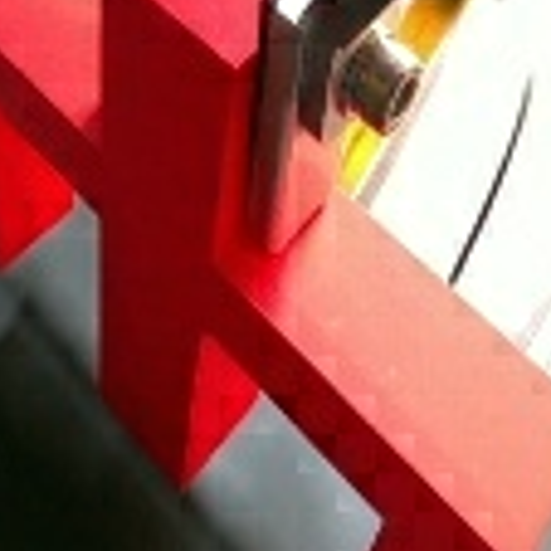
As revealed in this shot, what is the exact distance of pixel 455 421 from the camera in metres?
0.131

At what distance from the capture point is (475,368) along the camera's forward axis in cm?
13.8

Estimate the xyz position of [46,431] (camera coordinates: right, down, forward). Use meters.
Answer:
(-0.042, 0.021, 0.135)

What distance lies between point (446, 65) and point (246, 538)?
490 millimetres

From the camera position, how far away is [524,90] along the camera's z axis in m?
0.552

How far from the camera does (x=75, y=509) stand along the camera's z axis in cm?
13.2

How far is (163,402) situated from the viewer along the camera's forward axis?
6.35 inches

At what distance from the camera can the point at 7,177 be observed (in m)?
0.193

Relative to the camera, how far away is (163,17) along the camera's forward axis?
0.120 m

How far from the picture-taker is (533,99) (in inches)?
21.90

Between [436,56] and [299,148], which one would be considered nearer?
[299,148]

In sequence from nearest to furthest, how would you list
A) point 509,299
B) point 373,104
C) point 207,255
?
1. point 373,104
2. point 207,255
3. point 509,299

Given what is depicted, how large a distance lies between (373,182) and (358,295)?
43.8 cm

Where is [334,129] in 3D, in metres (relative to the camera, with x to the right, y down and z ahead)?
(0.009, -0.017, 0.120)

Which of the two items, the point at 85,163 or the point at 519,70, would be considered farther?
the point at 519,70

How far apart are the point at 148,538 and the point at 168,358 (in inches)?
1.28

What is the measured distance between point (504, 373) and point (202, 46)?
0.067 meters

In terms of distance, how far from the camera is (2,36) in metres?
0.161

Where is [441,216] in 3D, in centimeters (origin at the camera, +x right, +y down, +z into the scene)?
(11.6, -3.1, 56.5)

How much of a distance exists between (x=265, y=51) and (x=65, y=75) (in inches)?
2.39

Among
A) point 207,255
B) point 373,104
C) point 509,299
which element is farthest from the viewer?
point 509,299

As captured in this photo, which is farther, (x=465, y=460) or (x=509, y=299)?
(x=509, y=299)
